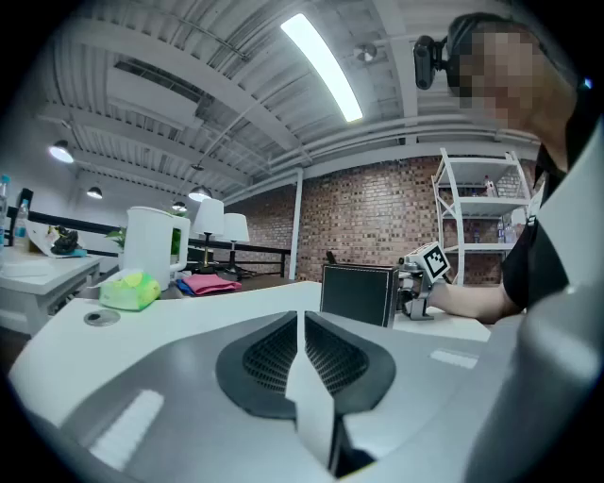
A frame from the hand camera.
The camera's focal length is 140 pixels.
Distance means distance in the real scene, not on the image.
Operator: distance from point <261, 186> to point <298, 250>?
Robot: about 2.07 m
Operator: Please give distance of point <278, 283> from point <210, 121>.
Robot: about 2.99 m
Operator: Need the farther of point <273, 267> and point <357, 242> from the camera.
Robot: point <273, 267>
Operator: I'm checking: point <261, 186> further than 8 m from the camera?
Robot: no
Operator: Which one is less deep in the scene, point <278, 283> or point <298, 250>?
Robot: point <278, 283>
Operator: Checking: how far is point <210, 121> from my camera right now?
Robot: about 1.80 m
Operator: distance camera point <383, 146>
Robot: about 1.92 m
